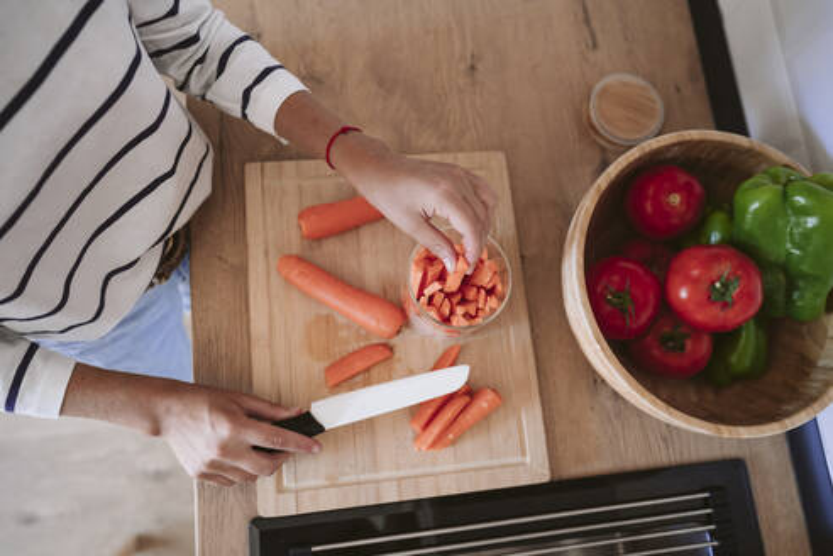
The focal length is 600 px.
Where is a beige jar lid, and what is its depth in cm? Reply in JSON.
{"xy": [625, 109], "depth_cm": 68.5}
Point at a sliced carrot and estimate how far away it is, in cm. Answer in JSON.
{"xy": [342, 297], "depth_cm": 60.1}
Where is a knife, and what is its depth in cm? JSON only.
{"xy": [375, 400], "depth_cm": 57.3}
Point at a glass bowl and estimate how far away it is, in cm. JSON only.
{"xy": [444, 328], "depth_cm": 59.0}
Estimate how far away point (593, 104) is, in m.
0.678
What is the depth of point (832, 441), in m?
0.612
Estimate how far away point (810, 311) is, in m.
0.540
